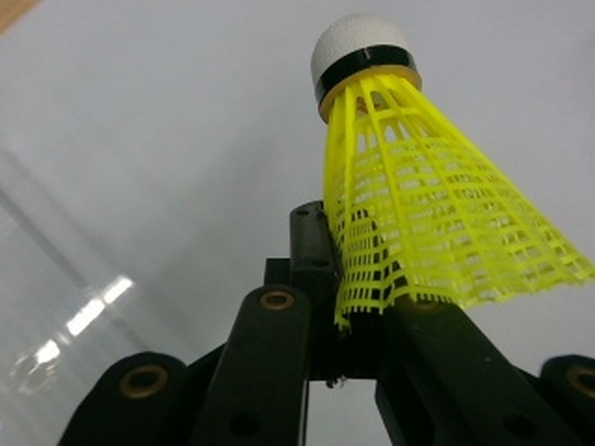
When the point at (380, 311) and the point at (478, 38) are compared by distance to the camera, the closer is the point at (380, 311).
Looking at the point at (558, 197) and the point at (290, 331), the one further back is the point at (558, 197).
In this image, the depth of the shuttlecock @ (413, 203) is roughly 3 inches.
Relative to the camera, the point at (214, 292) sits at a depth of 9 inches.
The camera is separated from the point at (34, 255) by 9 inches.
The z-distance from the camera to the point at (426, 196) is 3 inches.
